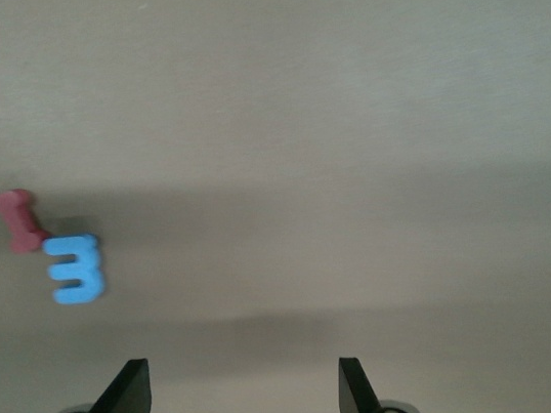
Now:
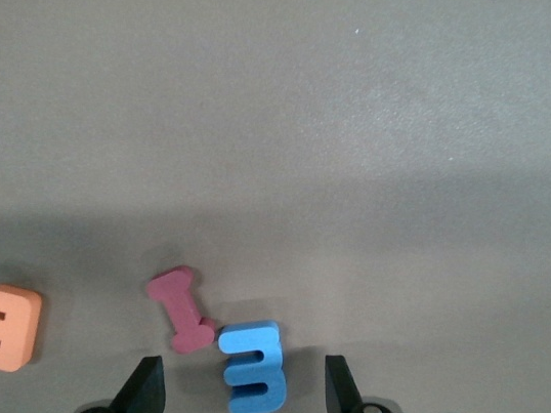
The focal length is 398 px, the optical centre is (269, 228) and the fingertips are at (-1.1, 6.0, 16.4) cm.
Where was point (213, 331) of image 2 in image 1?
[39, 237]
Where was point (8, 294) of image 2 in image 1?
out of view
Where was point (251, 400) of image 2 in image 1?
[71, 291]
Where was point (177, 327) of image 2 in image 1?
[12, 233]
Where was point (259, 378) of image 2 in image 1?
[76, 275]
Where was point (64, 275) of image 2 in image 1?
out of view
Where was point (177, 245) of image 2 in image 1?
[17, 173]
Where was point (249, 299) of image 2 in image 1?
[72, 217]
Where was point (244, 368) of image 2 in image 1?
[62, 267]
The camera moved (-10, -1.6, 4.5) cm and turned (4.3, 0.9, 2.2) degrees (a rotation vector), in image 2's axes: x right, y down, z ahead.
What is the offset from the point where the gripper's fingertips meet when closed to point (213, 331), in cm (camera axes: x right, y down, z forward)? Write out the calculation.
Match in image 1: (39, 237)
Lens distortion: small
With the camera's turn undone = (39, 237) rotated by (-4.3, -0.9, -2.2) degrees = (30, 276)
Shift in x = 30 - 213 = -183 px
Pixels from centre = 30 - 269 = -239 px
Depth = (focal length * move right - pixels from centre * move ahead) / shift = (398 * (-10) - (-239) * 4.5) / (-183) = (-3980 - (-1075.5)) / (-183) = -2904.5 / (-183) = 15.9 cm
Right of the camera = (x - centre x) * depth / focal length = (213 - 269) * 15.9 / 398 = -2.2 cm
Down from the camera = (y - centre y) * depth / focal length = (331 - 228) * 15.9 / 398 = 4.1 cm
From the fingertips = (right, down, depth) - fingertips = (-2.2, 4.1, 15.9) - (-1.1, 6.0, 16.4) = (-1.1, -1.9, -0.5) cm
If I closed now, would that point be between the fingertips? no
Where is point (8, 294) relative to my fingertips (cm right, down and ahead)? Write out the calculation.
Match in image 1: out of view, so can't triangulate
Depth by eye: about 15.2 cm
Right of the camera: about -10.1 cm
Down from the camera: about 2.6 cm
From the fingertips = (right, down, depth) - fingertips = (-10.1, 2.6, 15.2) - (-1.1, 6.0, 16.4) = (-9.0, -3.4, -1.2) cm
If I closed now, would that point be between the fingertips? no
